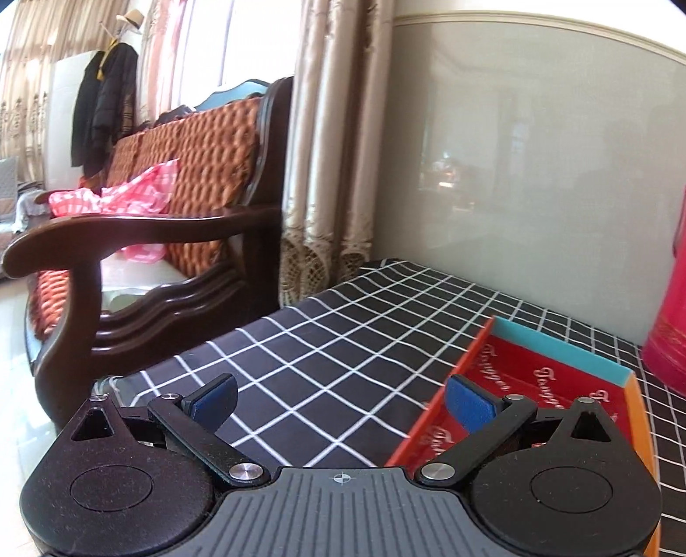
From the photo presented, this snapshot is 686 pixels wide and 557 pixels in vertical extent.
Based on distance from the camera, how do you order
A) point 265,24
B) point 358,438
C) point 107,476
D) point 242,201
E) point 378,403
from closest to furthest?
point 107,476 → point 358,438 → point 378,403 → point 242,201 → point 265,24

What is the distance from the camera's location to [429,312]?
1.395 ft

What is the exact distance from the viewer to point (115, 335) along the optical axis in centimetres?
48.8

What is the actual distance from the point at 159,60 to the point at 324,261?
1.64m

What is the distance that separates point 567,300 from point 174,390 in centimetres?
58.3

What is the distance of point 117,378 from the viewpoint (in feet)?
0.78

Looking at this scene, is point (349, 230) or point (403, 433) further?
point (349, 230)

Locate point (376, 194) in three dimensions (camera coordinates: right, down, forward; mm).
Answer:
(65, -165, 625)

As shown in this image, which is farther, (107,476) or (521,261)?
(521,261)

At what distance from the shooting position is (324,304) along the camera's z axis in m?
0.41

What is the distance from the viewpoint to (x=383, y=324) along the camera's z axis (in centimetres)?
37.9

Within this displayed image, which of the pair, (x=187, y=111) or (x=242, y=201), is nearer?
(x=242, y=201)

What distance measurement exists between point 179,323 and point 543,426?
642 mm

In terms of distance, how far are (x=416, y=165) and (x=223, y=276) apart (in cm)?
47.4

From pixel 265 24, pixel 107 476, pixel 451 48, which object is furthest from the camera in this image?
pixel 265 24

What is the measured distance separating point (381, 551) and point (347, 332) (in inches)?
12.46

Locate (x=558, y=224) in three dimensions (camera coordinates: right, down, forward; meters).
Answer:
(0.366, -0.096, 0.462)

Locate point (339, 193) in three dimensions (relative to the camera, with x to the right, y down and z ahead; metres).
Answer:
(-0.007, -0.159, 0.600)

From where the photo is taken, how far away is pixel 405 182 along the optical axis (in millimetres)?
633

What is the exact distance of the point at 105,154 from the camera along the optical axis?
1548mm

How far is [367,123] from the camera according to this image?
0.56 m

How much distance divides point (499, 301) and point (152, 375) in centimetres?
49.3

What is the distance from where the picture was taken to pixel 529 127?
45.7 cm
